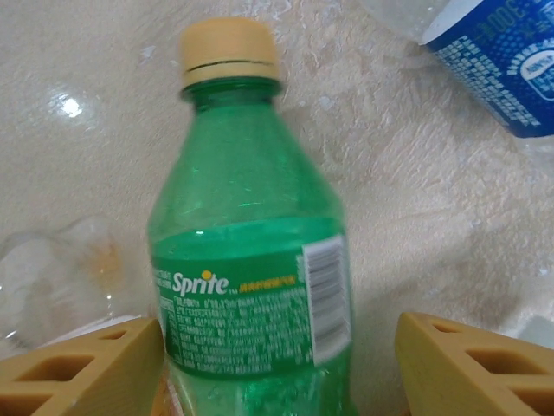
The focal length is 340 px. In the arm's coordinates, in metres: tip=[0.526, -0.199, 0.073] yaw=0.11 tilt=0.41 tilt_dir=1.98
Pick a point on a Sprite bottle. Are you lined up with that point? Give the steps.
Sprite bottle: at (252, 261)
Going straight down, the gripper lands at: (276, 329)
Error right in the picture ≈ -0.004 m
Error up in the picture ≈ 0.023 m
Picture right, in the arm's axes = (cos(yaw), sin(yaw)) = (cos(0.11), sin(0.11)) = (0.994, 0.110)
Picture up, in the arm's axes = (-sin(yaw), cos(yaw)) = (-0.110, 0.994)
Move = error right × picture right + error up × picture up = -0.004 × (0.994, 0.110) + 0.023 × (-0.110, 0.994) = (-0.007, 0.022) m
New position = tip + move = (0.526, -0.199) + (-0.007, 0.022) = (0.519, -0.177) m
Distance to move = √((-0.007)² + 0.022²) = 0.023 m
Lined up (within 0.02 m)? 0.023 ≥ 0.02, so no
